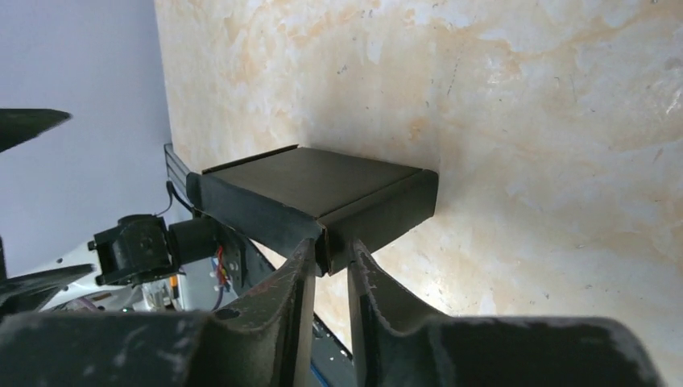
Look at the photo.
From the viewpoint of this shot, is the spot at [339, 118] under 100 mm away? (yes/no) no
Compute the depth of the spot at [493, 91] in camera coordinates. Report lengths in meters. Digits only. 0.156
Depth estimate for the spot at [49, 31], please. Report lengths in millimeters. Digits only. 538
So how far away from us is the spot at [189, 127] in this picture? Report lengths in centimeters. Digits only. 55.9
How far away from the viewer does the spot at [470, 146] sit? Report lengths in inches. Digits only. 6.7
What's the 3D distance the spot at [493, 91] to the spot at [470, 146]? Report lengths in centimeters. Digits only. 2.7
